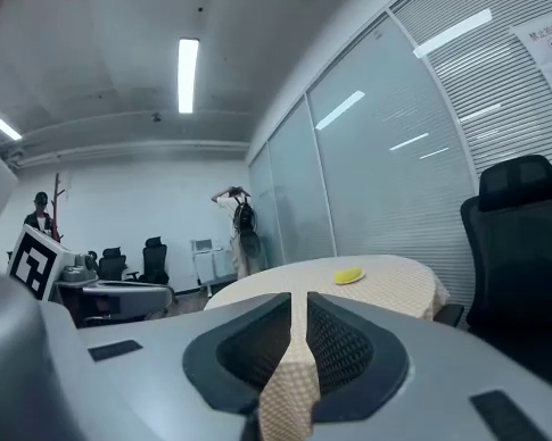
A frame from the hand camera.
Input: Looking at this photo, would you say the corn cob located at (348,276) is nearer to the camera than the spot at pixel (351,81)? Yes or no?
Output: Yes
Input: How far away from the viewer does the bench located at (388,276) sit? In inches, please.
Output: 23.1
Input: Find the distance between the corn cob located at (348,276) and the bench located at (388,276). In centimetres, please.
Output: 16.3
